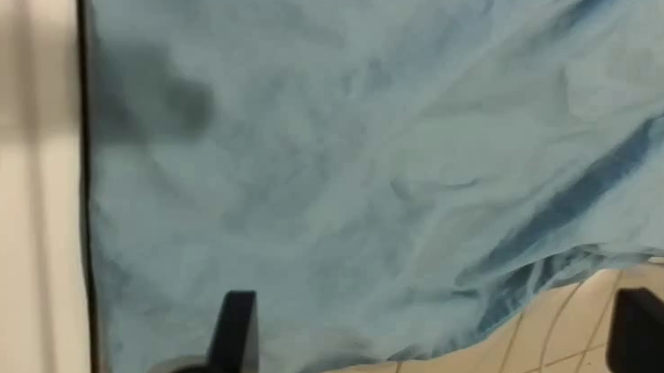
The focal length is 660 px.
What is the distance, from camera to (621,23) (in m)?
0.384

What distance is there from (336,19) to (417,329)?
0.699 ft

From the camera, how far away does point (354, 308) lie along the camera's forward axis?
1.220 feet

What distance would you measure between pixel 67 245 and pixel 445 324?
24.8 cm

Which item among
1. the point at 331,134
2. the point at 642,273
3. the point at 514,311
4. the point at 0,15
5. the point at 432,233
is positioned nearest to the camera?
the point at 0,15

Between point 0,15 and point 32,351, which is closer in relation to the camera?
point 0,15

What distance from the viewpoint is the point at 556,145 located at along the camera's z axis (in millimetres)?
403

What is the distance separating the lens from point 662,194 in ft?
1.504

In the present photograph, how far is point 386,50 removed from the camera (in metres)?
0.303

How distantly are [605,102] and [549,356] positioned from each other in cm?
21.9

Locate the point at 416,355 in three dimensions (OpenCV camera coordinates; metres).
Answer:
(0.055, 0.110, 0.425)

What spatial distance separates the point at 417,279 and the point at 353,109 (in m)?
0.128

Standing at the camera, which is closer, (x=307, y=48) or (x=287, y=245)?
(x=307, y=48)

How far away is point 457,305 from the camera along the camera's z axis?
0.424 m

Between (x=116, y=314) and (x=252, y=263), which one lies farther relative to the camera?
(x=252, y=263)

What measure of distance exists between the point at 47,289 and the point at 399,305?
0.200 meters

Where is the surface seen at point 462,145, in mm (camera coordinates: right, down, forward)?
(70, -22, 358)

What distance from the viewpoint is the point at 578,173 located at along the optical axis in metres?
0.427

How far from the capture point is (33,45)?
0.233 meters

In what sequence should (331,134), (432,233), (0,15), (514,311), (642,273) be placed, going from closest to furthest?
1. (0,15)
2. (331,134)
3. (432,233)
4. (514,311)
5. (642,273)

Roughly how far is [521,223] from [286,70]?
0.687 ft

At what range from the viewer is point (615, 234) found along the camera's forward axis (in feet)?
1.450

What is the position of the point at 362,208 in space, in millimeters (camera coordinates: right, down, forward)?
(15, 11, 340)
